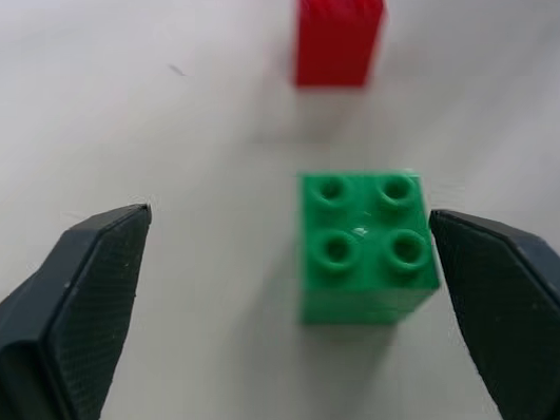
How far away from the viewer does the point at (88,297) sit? roughly 6.5 cm
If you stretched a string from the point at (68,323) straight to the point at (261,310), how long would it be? roughly 7.8 cm
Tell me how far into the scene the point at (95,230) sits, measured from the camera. roughly 7.4 cm
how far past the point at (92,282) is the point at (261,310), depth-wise roughly 6.6 cm
